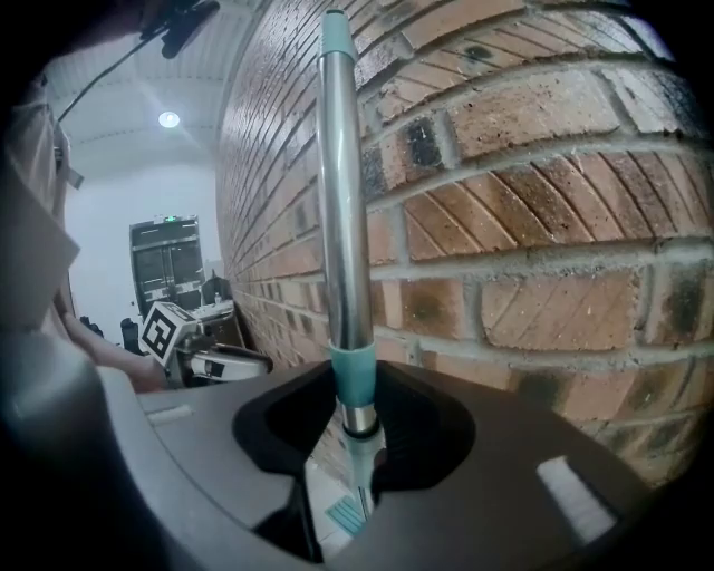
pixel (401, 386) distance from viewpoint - 7.1 centimetres
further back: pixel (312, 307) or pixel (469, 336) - Pixel (312, 307)
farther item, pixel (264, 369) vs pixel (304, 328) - Pixel (304, 328)
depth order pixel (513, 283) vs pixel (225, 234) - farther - Pixel (225, 234)
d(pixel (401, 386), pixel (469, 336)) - 7.1 centimetres
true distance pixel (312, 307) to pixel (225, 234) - 174.6 centimetres
